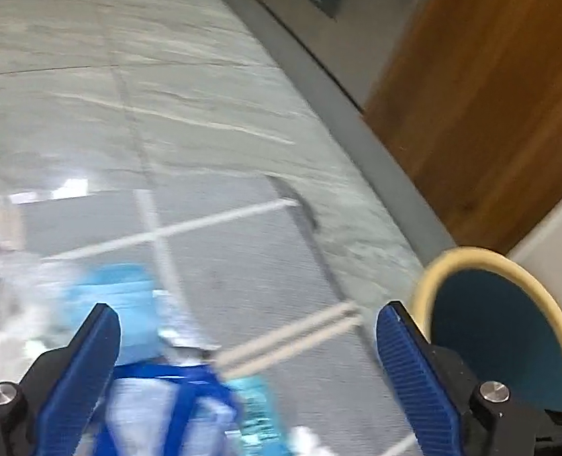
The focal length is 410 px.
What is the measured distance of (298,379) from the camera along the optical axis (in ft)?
0.98

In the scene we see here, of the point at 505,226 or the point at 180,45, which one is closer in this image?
the point at 505,226

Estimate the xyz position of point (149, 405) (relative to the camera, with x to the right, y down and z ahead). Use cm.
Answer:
(-7.4, 10.3, 21.5)

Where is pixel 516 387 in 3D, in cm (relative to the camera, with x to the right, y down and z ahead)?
(30.1, 20.4, 43.6)

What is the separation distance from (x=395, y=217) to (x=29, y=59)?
0.88 metres

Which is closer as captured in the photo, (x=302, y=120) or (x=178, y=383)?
(x=178, y=383)

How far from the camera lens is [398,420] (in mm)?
298

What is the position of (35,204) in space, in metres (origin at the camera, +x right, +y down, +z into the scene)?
(-0.206, -0.018, 0.305)

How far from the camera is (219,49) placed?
3.395 ft

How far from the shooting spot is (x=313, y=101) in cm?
96.8

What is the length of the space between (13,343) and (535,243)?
0.55 m

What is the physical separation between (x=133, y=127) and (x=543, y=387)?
788mm

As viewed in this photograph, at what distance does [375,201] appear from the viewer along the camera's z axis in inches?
33.26

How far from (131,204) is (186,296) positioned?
0.10 metres

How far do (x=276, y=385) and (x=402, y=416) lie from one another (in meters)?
0.11

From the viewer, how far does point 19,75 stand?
2.349 ft

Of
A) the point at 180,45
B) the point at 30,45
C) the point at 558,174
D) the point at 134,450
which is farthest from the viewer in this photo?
the point at 180,45

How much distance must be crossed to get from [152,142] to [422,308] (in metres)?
0.58

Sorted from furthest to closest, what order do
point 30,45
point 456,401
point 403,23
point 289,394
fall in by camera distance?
point 30,45, point 403,23, point 289,394, point 456,401

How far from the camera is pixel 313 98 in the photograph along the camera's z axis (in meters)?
0.97

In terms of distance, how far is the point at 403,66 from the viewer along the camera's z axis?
714 mm

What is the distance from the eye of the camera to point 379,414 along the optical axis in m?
0.30
